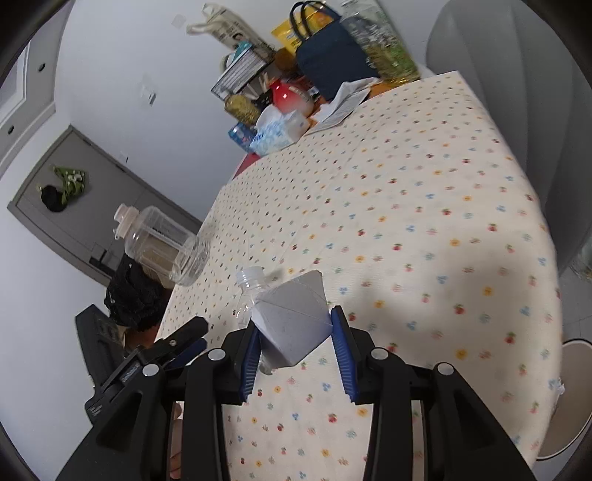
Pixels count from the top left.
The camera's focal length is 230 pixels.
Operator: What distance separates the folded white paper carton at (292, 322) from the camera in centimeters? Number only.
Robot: 10.3
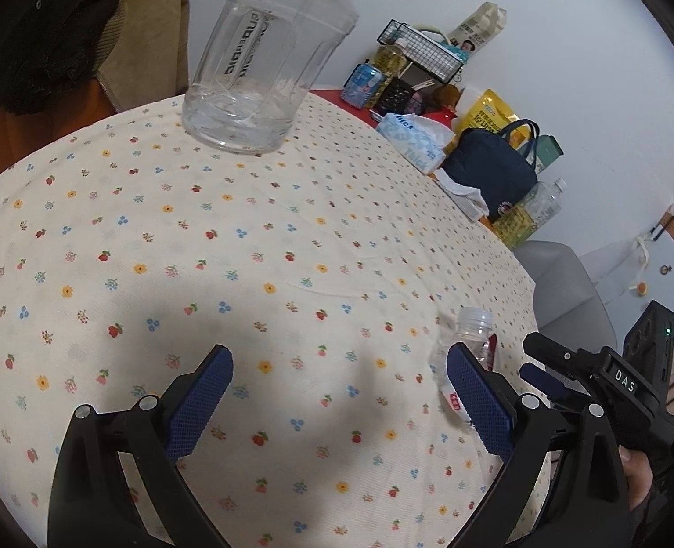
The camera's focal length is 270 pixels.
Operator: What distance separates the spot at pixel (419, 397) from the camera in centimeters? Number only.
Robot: 17.4
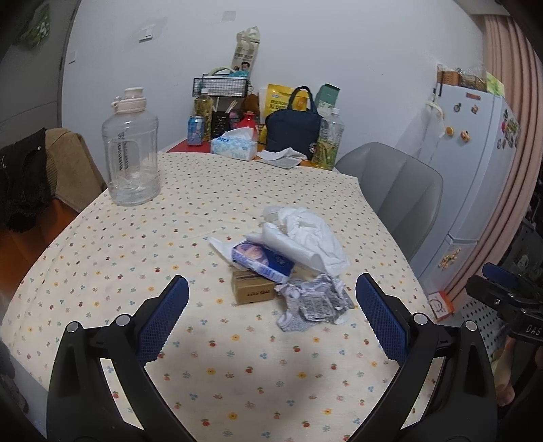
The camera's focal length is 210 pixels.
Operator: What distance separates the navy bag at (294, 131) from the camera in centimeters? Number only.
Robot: 73.5
